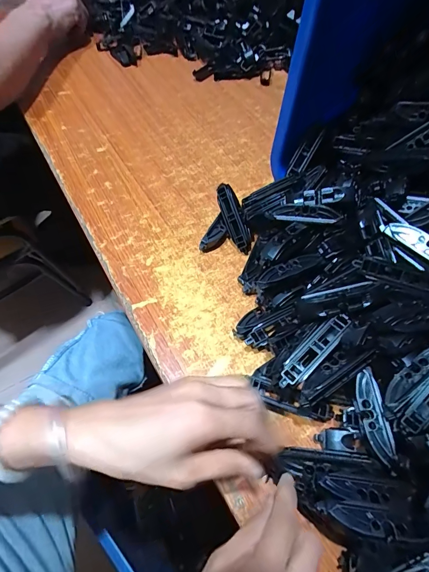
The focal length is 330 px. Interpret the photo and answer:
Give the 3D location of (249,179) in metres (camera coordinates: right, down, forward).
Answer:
(0.047, -0.145, 0.454)

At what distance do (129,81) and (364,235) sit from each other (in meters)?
0.491

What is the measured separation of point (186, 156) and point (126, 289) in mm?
228

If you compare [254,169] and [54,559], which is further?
[254,169]

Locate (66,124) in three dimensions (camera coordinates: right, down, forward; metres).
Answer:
(-0.219, -0.239, 0.493)

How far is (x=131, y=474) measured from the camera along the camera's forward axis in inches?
8.23

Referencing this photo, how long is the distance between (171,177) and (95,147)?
0.404 ft

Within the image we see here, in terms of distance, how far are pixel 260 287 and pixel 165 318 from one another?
10.4cm

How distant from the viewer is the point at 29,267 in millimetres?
762

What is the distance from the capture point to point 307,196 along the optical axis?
357 mm

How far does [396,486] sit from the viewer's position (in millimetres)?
237

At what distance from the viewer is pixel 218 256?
1.269ft

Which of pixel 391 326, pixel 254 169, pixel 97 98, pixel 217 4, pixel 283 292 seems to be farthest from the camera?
pixel 217 4

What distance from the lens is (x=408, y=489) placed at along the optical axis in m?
0.235

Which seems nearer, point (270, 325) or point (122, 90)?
point (270, 325)

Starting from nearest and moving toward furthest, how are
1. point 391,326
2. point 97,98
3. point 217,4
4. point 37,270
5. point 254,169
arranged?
point 391,326 → point 254,169 → point 97,98 → point 217,4 → point 37,270

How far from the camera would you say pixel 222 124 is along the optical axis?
1.707 feet

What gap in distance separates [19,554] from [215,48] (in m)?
0.770

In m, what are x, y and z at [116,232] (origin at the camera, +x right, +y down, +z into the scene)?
(-0.118, -0.065, 0.400)

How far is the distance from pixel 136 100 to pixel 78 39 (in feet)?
0.665

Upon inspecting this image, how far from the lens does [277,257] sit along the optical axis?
32.4 cm

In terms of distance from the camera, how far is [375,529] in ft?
0.696

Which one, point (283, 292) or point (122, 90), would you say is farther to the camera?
point (122, 90)
